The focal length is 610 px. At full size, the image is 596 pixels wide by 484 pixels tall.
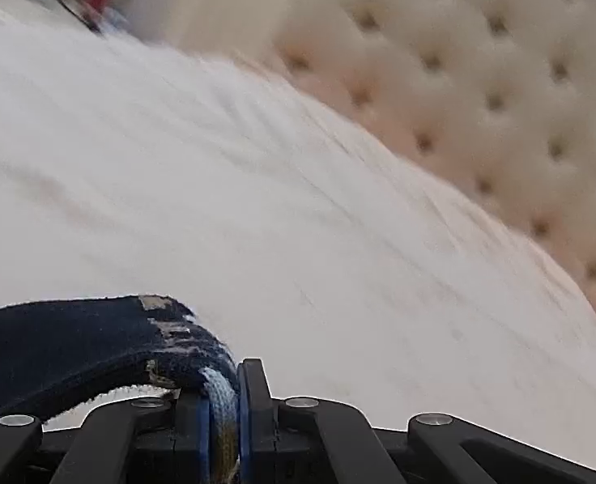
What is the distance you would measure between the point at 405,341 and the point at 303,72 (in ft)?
2.47

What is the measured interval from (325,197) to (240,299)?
0.37 meters

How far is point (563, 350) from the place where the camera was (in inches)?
32.58

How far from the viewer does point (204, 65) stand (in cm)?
94.4

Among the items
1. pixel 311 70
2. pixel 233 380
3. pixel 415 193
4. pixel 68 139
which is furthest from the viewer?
pixel 311 70

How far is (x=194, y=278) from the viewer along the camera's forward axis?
49.0 cm

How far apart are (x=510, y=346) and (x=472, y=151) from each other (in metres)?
0.49

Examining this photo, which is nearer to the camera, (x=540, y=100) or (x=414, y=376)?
(x=414, y=376)

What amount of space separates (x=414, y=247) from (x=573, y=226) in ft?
1.46

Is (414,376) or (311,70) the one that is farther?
(311,70)

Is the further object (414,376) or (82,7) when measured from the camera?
(82,7)

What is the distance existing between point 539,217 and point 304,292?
2.334ft

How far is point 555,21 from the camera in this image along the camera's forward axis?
1.02 m

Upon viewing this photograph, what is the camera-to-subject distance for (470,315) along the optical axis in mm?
793

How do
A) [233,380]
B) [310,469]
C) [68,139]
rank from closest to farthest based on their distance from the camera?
[310,469], [233,380], [68,139]

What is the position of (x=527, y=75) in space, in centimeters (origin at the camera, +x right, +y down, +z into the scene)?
(44.7, -31.5, 106.6)

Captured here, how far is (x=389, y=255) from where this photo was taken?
807 millimetres

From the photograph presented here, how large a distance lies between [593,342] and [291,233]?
54.8cm

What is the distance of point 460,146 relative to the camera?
114.3cm

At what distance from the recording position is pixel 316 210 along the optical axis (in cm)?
79.4

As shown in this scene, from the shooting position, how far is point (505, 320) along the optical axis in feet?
2.71

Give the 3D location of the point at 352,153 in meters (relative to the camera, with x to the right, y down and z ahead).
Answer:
(0.086, -0.138, 0.932)

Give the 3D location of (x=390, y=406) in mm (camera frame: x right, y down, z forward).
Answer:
(83, 143, 506)
